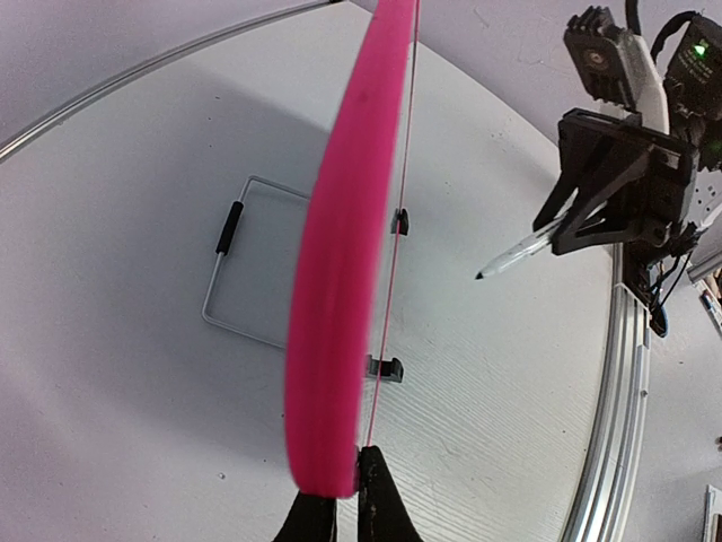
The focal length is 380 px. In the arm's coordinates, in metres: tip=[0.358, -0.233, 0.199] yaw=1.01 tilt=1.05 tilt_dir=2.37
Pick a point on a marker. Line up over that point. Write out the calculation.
Marker: at (539, 239)
Spot straight below the gripper: (264, 470)
Gap right in the image ≈ 0.110 m
Gap up in the image ≈ 0.105 m
Image right, in the arm's axes = (cos(yaw), sin(yaw)) = (cos(1.01), sin(1.01)) = (0.532, 0.847)
Image up, in the arm's axes = (-sin(yaw), cos(yaw)) = (-0.847, 0.532)
Move = gap right × image right + gap up × image up = 0.110 × (0.532, 0.847) + 0.105 × (-0.847, 0.532) = (-0.030, 0.149) m
Target = tip + move = (0.358, -0.233) + (-0.030, 0.149) = (0.328, -0.084) m
Distance to move = √((-0.030)² + 0.149²) = 0.152 m
Lined up before the move (within 0.02 m)? 0.152 ≥ 0.02, so no
